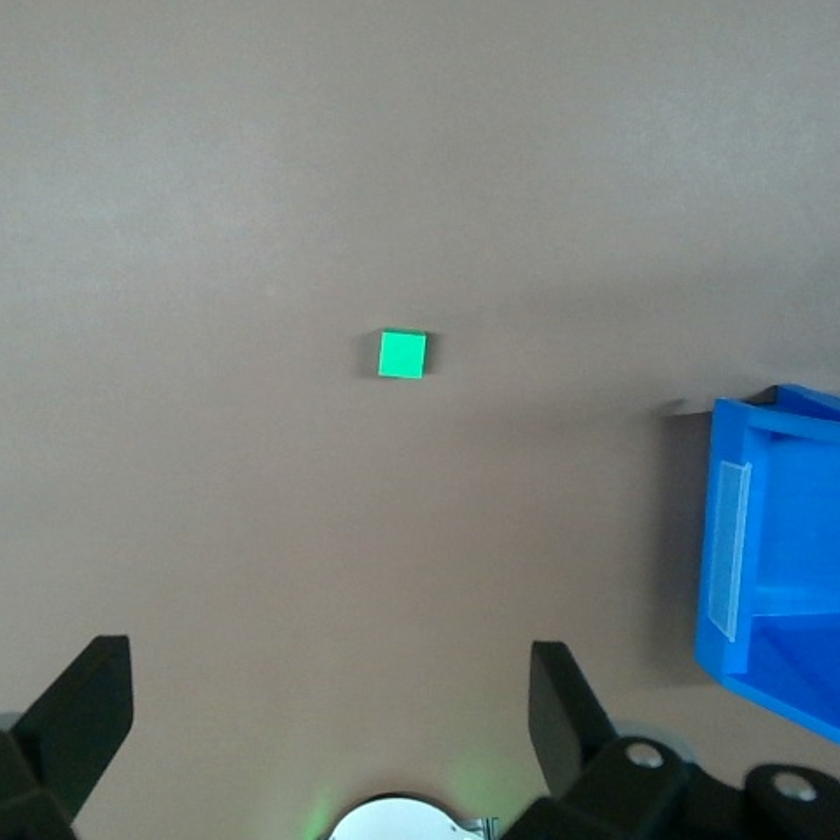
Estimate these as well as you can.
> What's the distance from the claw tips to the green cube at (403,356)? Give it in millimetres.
392 mm
